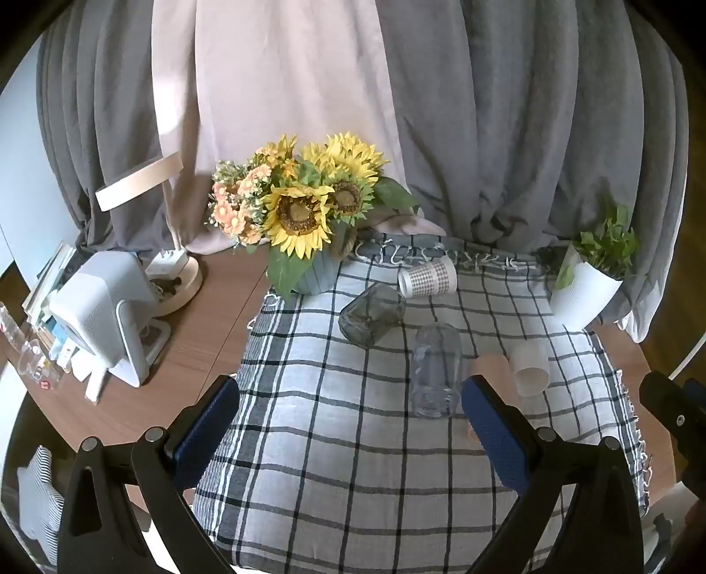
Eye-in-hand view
Input: Could you estimate how far the pink cup at (492, 366) is from the camera in centimetres? Round it.
Output: roughly 32 cm
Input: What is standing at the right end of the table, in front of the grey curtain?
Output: It is a leafy green plant in a white pot.
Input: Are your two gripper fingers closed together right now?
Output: No, they're spread apart.
Input: Tell me how far into the scene the surface at (538, 315) sits, measured from the camera. Answer in centimetres. Round it.
Output: roughly 45 cm
Input: How much is the distance from the surface at (408, 466) to the pink cup at (492, 366) in centimetres? Round it.
Output: roughly 17 cm
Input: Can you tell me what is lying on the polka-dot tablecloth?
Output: The cloth is checked, not polka-dot; cups and clear glass containers are lying on it.
